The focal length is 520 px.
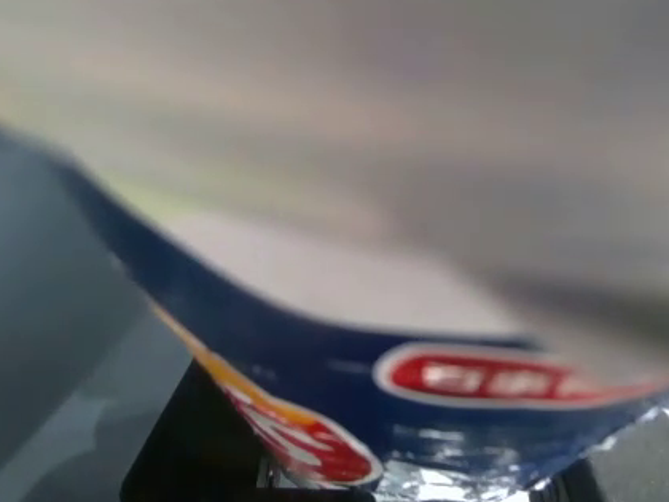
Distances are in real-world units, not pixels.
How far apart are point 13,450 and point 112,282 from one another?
9.0 cm

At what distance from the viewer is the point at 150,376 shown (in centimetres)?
25.8

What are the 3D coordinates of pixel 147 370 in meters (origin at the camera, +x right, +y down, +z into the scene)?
(-0.092, 0.059, 0.259)

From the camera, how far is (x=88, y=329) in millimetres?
266

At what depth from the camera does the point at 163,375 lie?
0.849 feet

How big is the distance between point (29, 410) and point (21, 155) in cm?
15.8

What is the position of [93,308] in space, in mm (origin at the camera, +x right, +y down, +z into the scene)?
(-124, 30, 272)

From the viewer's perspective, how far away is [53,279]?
0.910ft

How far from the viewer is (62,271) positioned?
0.280 m

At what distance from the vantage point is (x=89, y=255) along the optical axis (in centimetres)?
28.8

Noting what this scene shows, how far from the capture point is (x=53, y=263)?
282mm

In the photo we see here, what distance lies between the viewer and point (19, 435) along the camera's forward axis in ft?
0.771

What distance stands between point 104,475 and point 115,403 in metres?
0.032

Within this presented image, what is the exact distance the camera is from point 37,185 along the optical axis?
12.09 inches

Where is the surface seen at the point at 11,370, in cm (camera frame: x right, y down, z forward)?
(-15.3, 5.7, 25.0)
